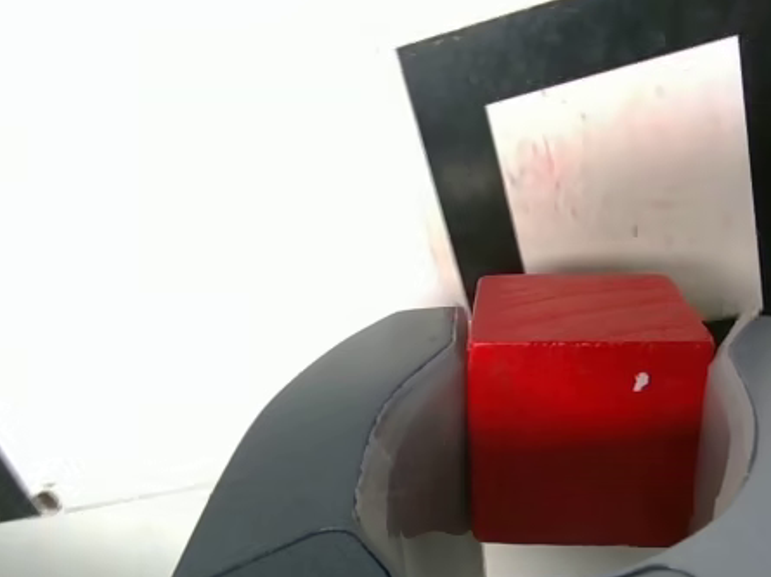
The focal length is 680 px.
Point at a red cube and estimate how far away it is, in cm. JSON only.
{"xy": [588, 366], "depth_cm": 10.8}
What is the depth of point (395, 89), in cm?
16.8
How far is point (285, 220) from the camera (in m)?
0.186
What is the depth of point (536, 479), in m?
0.116
